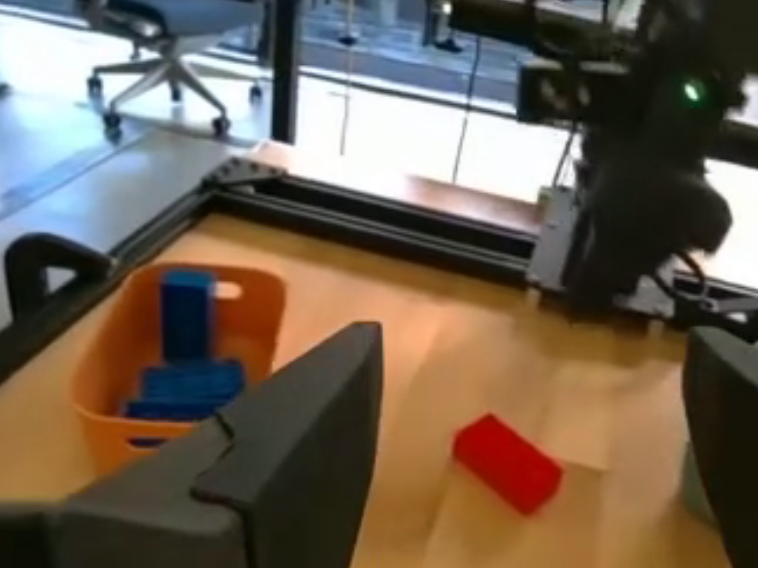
### If this photo is mirrored horizontally, which side of the blue block located at x=186, y=292 will the red block located at x=498, y=456 be on, right or left? Answer in JSON.
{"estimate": "left"}

### Wedging a spacer between the blue block located at x=186, y=292 and the red block located at x=498, y=456, should it be placed just right or left of the red block located at x=498, y=456 in the image? Answer in JSON.
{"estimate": "left"}

